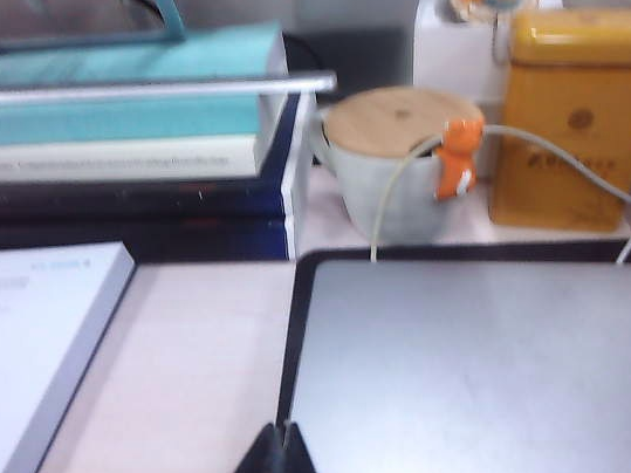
Q1. What distance is the lidded mug near (400, 172) from the camera at?
A1. Around 30.7 centimetres.

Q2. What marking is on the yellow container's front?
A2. It has a dark round emblem with dark lettering below it.

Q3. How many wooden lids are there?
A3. One

Q4. Distance of the silver laptop near (494, 377) from the lens?
A4. Around 23.1 centimetres.

Q5. Say how far the silver laptop near (494, 377) is from the lidded mug near (400, 172).
A5. Around 12.7 centimetres.

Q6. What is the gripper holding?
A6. Nothing visible

